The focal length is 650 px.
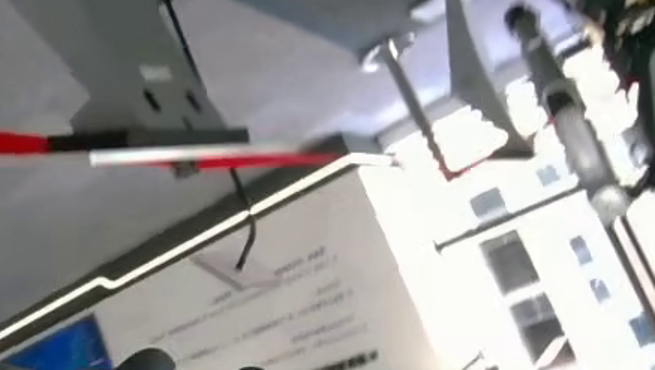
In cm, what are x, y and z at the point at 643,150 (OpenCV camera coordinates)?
(73.8, -7.4, 169.0)

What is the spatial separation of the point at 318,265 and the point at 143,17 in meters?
4.411

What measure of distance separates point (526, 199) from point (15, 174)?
3.886 metres

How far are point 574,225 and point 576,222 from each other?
25 millimetres

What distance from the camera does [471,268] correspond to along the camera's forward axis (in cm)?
560.7

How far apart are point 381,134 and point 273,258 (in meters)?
1.444

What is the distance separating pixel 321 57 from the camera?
12.485 ft

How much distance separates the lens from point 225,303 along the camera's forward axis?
226.70 inches

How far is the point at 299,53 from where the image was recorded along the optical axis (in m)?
3.607

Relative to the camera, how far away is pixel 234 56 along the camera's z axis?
3.323 metres

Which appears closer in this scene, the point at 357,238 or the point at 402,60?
the point at 402,60

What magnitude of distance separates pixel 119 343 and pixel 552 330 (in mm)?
3809

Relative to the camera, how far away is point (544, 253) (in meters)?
5.306

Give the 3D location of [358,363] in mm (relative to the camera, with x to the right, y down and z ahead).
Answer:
(250, 1482, 5355)

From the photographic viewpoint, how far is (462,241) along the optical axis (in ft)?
18.578

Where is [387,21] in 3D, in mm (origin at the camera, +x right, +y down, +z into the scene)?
(304, -881, 3723)

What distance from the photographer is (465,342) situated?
17.977 ft

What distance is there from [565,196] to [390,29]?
7.490ft

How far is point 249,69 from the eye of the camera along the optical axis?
355.7 centimetres
